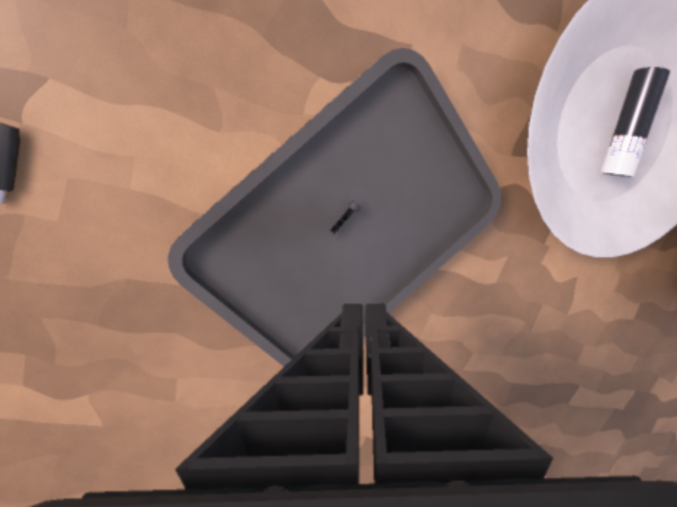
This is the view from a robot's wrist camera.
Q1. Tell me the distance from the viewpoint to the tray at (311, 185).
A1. Approx. 212mm.

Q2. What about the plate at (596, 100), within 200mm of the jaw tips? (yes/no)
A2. No.

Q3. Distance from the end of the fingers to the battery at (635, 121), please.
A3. Approx. 247mm.

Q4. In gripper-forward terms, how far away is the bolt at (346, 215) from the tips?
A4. Approx. 99mm.

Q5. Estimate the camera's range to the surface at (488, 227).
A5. Approx. 262mm.

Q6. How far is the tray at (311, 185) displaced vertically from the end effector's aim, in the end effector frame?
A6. 19mm up.

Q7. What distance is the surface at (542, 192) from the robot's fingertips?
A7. Approx. 176mm.

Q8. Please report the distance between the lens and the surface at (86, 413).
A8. Approx. 218mm.

